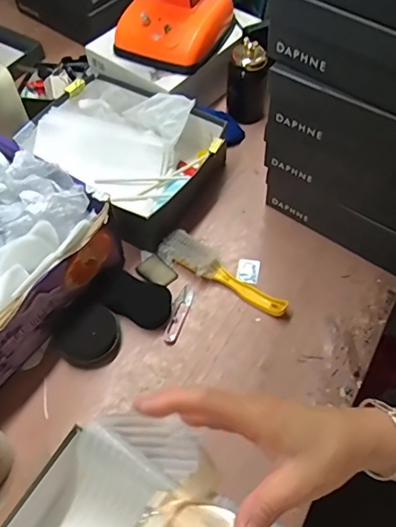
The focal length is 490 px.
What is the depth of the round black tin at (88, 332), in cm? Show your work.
Edge pixels: (55, 338), (121, 338)
Real span across the view ≈ 9.8 cm
Span in pixels = 121 - 55 = 66 px
Depth = focal length * real span / span in pixels = 490 * 9.8 / 66 = 72.8 cm
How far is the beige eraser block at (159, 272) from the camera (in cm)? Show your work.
Edge pixels: (142, 260), (171, 283)
Real span across the view ≈ 6.0 cm
Span in pixels = sqrt((171 - 142)^2 + (283 - 260)^2) = 37 px
Depth = focal length * real span / span in pixels = 490 * 6.0 / 37 = 79.5 cm
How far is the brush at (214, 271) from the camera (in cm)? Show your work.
Edge pixels: (163, 240), (289, 306)
Real span across the view ≈ 22.8 cm
Span in pixels = sqrt((289 - 163)^2 + (306 - 240)^2) = 142 px
Depth = focal length * real span / span in pixels = 490 * 22.8 / 142 = 78.7 cm
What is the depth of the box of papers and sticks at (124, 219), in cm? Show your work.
Edge pixels: (83, 78), (186, 214)
Real span across the view ≈ 30.5 cm
Span in pixels = sqrt((186 - 83)^2 + (214 - 78)^2) = 171 px
Depth = focal length * real span / span in pixels = 490 * 30.5 / 171 = 87.4 cm
